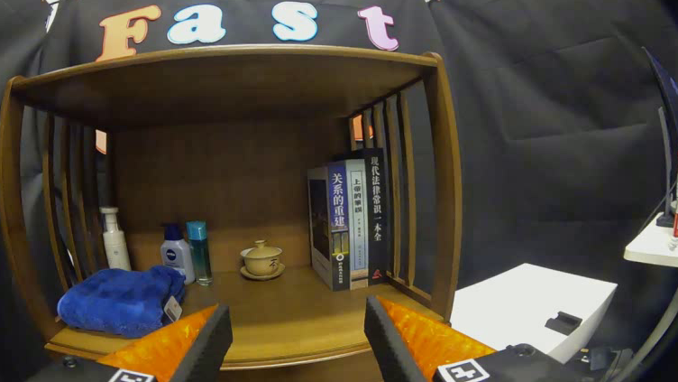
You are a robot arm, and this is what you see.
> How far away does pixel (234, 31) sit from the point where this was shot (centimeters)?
95.9 cm
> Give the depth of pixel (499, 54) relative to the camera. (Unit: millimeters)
1158 mm
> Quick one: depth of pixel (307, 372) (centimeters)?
31.0 cm
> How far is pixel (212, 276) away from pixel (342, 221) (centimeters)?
33.1 cm
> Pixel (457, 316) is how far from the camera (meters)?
0.586 m
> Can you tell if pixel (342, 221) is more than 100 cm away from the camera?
no
